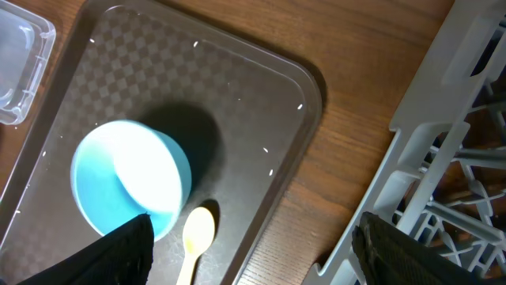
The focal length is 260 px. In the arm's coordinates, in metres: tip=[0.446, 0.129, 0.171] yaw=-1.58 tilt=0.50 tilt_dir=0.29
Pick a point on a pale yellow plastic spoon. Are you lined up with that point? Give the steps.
Pale yellow plastic spoon: pixel (199, 226)
Going straight down, the gripper lands at: (278, 182)
Error right in the picture: about -0.084 m
Error up in the picture: about -0.048 m
Picture right, in the arm's axes = (cos(yaw), sin(yaw)) = (cos(-1.58), sin(-1.58)) = (-0.009, -1.000)
Picture up, in the arm's axes = (-sin(yaw), cos(yaw)) = (1.000, -0.009)
Move = error right * picture right + error up * picture up = -0.084 * (-0.009, -1.000) + (-0.048) * (1.000, -0.009) = (-0.047, 0.084) m
New position = tip + move = (0.446, 0.129) + (-0.047, 0.084) = (0.399, 0.213) m
Distance to move = sqrt((-0.047)^2 + 0.084^2) = 0.096 m
Lined up (within 0.02 m)? 0.096 >= 0.02, so no
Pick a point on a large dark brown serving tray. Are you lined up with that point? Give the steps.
Large dark brown serving tray: pixel (153, 68)
Going straight down, the gripper lands at: (278, 182)
Error right in the picture: about -0.142 m
Error up in the picture: about 0.127 m
Picture right, in the arm's axes = (cos(yaw), sin(yaw)) = (cos(-1.58), sin(-1.58)) = (-0.009, -1.000)
Picture up, in the arm's axes = (-sin(yaw), cos(yaw)) = (1.000, -0.009)
Move = error right * picture right + error up * picture up = -0.142 * (-0.009, -1.000) + 0.127 * (1.000, -0.009) = (0.128, 0.141) m
New position = tip + move = (0.446, 0.129) + (0.128, 0.141) = (0.574, 0.270) m
Distance to move = sqrt(0.128^2 + 0.141^2) = 0.190 m
Lined up (within 0.02 m)? 0.190 >= 0.02, so no
